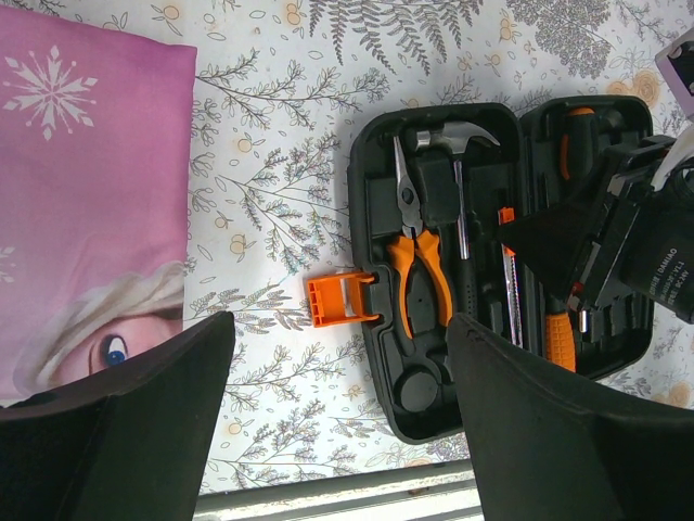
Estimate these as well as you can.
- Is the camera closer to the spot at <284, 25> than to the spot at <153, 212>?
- no
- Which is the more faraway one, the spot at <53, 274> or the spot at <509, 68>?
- Between the spot at <509, 68> and the spot at <53, 274>, the one that lies farther from the camera is the spot at <509, 68>.
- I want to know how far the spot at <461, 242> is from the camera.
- The distance between the camera and the spot at <461, 242> comes out to 33.5 centimetres.
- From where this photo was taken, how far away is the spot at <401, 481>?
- From where the picture was taken, the spot at <401, 481> is about 36.9 centimetres away.
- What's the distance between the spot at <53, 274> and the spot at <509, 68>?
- Straight-line distance, the spot at <53, 274> to the spot at <509, 68>: 36.5 centimetres.
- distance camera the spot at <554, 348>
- Relative to the camera, the spot at <554, 348> sits at a depth of 37.3 centimetres.
